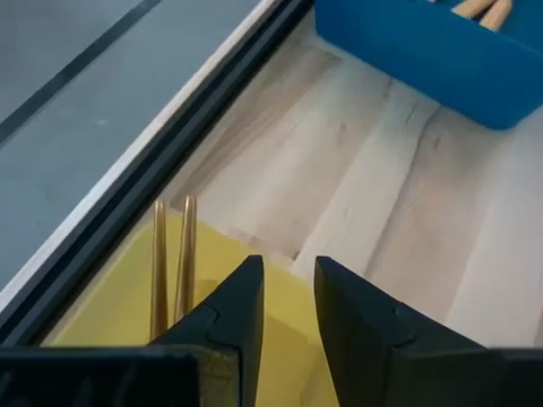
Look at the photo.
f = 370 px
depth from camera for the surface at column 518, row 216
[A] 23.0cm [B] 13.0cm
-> [A] 23.0cm
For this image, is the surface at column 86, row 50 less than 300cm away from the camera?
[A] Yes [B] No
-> [A] Yes
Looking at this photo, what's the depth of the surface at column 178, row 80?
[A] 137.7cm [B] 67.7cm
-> [A] 137.7cm
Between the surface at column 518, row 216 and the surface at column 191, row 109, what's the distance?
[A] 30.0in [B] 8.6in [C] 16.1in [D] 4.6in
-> [B] 8.6in
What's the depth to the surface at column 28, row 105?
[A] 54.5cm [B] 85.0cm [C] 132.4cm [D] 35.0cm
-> [C] 132.4cm
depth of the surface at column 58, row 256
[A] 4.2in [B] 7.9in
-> [B] 7.9in
